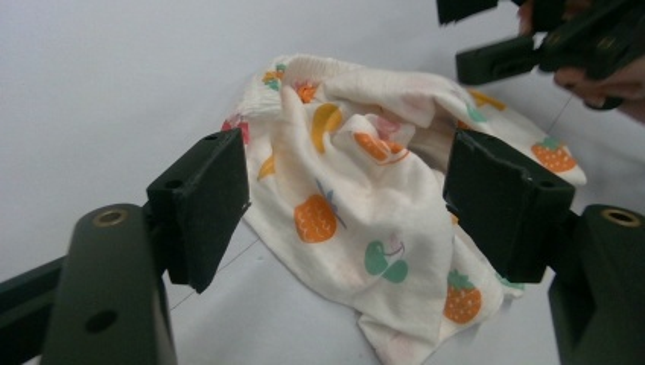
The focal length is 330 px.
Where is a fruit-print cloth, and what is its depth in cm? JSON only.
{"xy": [347, 125], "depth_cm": 17.6}
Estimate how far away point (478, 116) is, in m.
0.159
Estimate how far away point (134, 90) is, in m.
0.194
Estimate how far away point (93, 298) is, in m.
0.053
